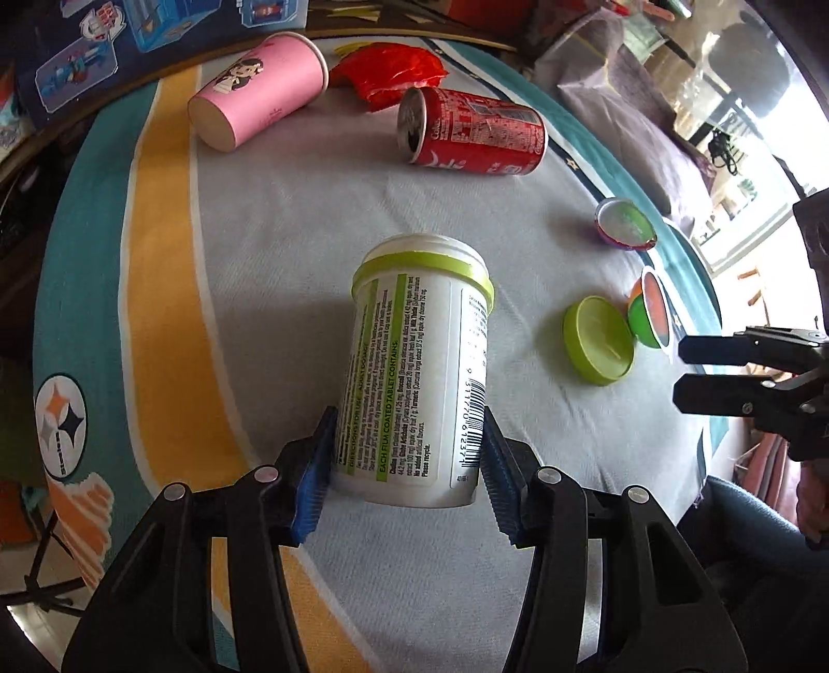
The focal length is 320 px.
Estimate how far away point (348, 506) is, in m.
0.11
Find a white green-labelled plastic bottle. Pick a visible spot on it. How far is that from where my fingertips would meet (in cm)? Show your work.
Where the fingertips would meet: at (404, 419), depth ≈ 13.1 cm
White green-labelled plastic bottle: at (414, 382), depth ≈ 8.9 cm
Ahead = object depth - fingertip depth = 8.9 - 13.1 = -4.2 cm
Right of the fingertips ≈ 0.3 cm
Down from the fingertips ≈ -2.2 cm
Distance = √(ahead² + right² + down²) = √((-4.2)² + 0.3² + (-2.2)²) = 4.8 cm
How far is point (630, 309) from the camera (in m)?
0.17
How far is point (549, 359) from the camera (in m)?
0.16
